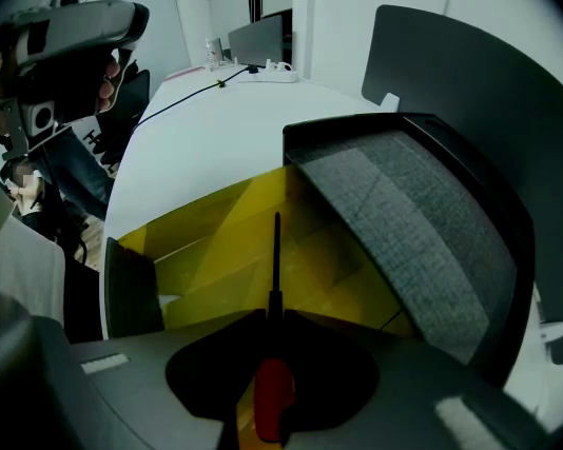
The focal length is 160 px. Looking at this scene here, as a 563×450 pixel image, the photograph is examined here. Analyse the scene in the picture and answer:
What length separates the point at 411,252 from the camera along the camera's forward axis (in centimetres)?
7.2

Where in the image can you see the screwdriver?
(273, 393)

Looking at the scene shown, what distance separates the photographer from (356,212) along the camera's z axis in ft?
0.283

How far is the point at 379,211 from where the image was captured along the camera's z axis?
86 mm

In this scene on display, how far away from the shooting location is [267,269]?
0.127 metres

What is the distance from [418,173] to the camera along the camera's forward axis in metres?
0.107

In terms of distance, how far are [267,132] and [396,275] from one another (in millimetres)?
259

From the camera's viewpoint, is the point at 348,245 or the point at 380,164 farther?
the point at 348,245

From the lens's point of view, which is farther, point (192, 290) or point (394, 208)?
point (192, 290)

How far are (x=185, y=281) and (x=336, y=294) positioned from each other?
5.03 inches

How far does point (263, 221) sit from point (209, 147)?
0.560ft

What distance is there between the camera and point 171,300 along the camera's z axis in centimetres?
11.1

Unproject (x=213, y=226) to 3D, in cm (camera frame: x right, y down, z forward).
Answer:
(-6.0, 0.1, 13.4)

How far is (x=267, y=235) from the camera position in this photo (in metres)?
0.141

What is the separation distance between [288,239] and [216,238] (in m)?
0.066

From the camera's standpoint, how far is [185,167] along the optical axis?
0.200 m

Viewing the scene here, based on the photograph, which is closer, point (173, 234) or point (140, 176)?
point (173, 234)

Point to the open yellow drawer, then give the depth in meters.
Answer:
(211, 241), 0.137 meters

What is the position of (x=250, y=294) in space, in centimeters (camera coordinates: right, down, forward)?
(-2.4, 5.5, 11.7)
